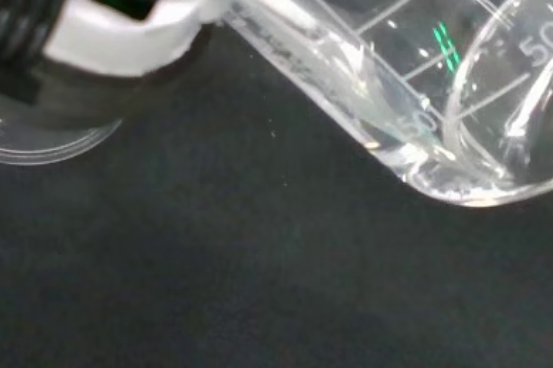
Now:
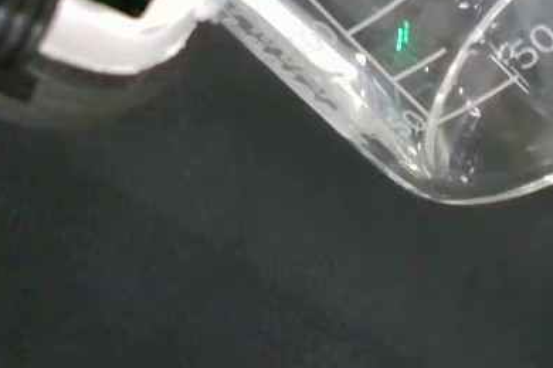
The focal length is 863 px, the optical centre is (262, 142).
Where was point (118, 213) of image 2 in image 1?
[229, 279]
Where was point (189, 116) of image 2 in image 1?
[290, 176]
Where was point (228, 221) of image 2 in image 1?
[345, 276]
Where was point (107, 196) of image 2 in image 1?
[216, 263]
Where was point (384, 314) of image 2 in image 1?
[537, 360]
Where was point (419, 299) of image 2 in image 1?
out of view
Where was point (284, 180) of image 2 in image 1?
[399, 228]
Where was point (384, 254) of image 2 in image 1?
[525, 294]
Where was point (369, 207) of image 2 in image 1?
[499, 246]
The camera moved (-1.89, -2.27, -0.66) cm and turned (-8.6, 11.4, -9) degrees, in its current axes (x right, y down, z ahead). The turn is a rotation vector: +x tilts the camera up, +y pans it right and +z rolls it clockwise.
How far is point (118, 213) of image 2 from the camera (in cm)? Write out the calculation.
In image 1: (229, 279)
Lens distortion: small
Corrected for the turn = (229, 279) rotated by (8.6, -11.4, 9) degrees = (44, 130)
Disparity in y = 130 - 213 = -83 px
Pixels from centre = 130 - 142 = -12 px
Depth = (focal length * move down - pixels from centre * move ahead) / disparity = (863 * (-2.27) - (-12) * (-0.66)) / (-83) = (-1959.01 - 7.92) / (-83) = -1966.93 / (-83) = 23.7 cm
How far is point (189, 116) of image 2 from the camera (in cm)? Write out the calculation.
In image 1: (290, 176)
Lens distortion: small
Corrected for the turn = (290, 176) rotated by (8.6, -11.4, 9) degrees = (122, 36)
Disparity in y = 36 - 116 = -80 px
Pixels from centre = 36 - 142 = -106 px
Depth = (focal length * move down - pixels from centre * move ahead) / disparity = (863 * (-2.27) - (-106) * (-0.66)) / (-80) = (-1959.01 - 69.96) / (-80) = -2028.97 / (-80) = 25.4 cm
